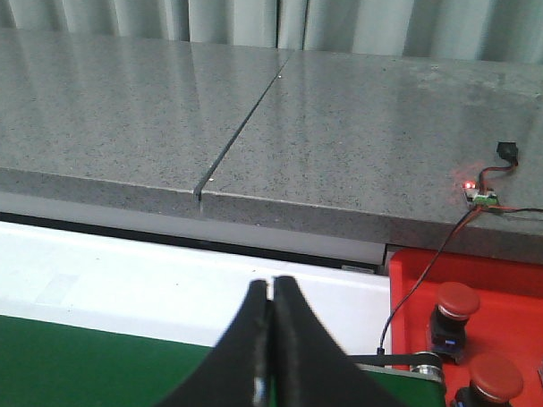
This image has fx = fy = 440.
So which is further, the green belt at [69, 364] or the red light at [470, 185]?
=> The red light, it's more distant.
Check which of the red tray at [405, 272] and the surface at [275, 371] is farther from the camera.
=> The red tray at [405, 272].
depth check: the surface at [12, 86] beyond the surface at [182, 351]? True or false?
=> true
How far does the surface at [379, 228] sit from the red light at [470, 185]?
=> I get 12.3cm.
